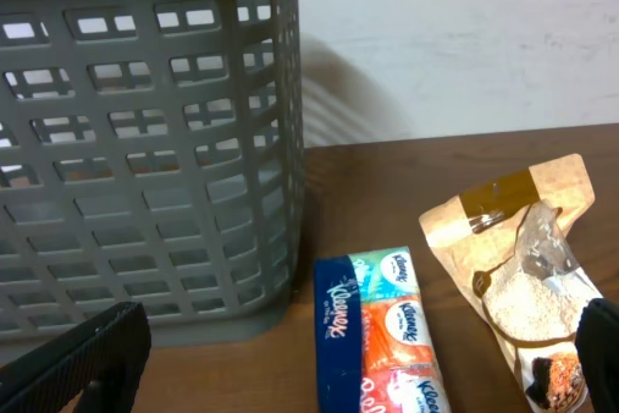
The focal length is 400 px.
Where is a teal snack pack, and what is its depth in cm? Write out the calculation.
Location: (383, 268)
Endpoints: (356, 279), (413, 269)
Apparent span = √((413 - 356)² + (279 - 269)²) = 58 px
Real span ≈ 4.1 cm
Distance from the camera = focal length × real span / apparent span = 400 × 4.1 / 58 = 28.3 cm
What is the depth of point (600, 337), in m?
0.08
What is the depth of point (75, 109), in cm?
18.6
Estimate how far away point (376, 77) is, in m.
0.58
